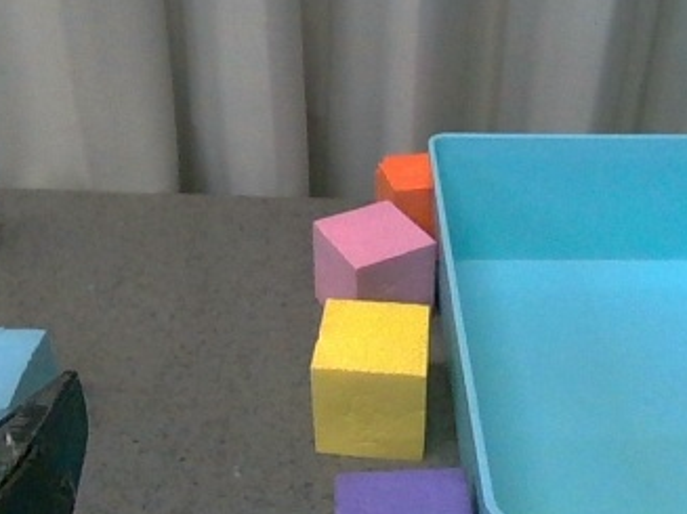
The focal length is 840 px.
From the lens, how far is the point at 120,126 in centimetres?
68.3

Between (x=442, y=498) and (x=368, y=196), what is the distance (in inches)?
16.26

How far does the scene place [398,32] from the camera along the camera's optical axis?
644mm

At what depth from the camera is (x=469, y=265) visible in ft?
2.044

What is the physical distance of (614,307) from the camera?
576 millimetres

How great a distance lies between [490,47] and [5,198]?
17.00 inches

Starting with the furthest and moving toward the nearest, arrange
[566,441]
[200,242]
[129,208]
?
[129,208], [200,242], [566,441]

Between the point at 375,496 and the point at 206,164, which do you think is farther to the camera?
the point at 206,164

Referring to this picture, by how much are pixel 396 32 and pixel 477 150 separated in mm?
129

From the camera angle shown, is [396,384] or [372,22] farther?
[372,22]

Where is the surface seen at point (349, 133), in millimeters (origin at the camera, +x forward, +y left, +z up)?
(725, -5, 108)

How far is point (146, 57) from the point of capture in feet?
2.154

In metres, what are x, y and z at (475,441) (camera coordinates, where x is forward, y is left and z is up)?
(0.335, -0.052, -0.073)

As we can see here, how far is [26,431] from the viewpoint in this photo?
8.7 centimetres

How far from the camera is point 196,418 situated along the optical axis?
49.3cm

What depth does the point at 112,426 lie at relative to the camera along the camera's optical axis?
0.489 metres

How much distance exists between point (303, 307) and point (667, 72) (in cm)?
37.3

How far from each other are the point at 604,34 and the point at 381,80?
178 mm

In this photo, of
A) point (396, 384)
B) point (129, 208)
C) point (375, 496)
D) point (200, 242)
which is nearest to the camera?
point (375, 496)

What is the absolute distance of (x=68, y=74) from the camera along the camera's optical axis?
65.8cm

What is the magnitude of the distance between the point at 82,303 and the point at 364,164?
0.274 metres

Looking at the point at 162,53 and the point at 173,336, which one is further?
the point at 162,53

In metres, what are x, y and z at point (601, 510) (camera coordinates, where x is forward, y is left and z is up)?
(0.435, -0.132, -0.130)
